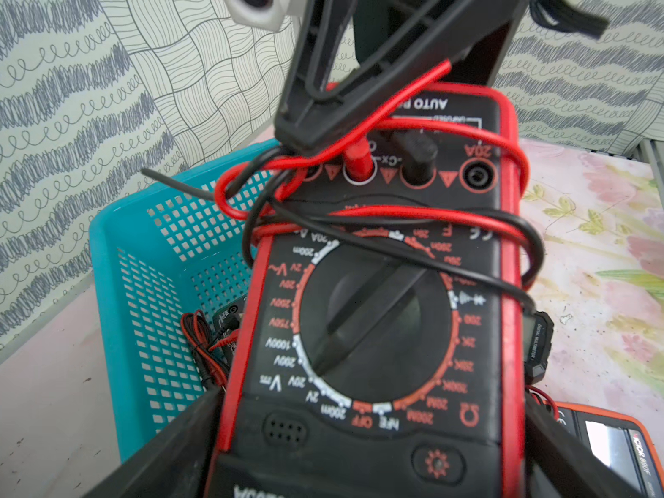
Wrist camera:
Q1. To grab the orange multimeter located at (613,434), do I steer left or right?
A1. Confirmed: right.

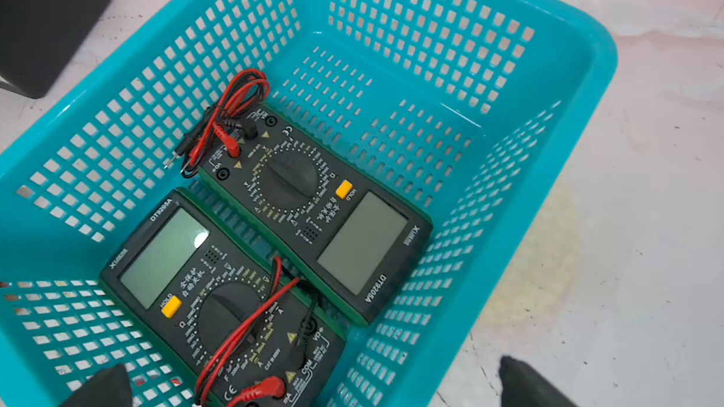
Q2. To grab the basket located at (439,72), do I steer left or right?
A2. Confirmed: right.

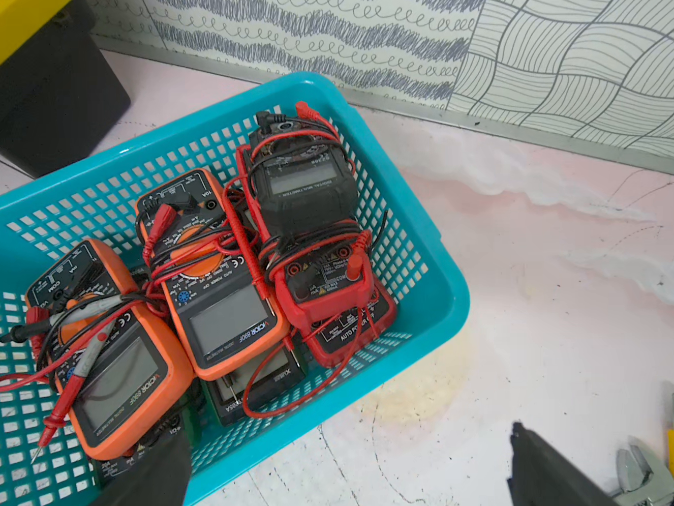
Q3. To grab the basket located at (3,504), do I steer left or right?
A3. Confirmed: left.

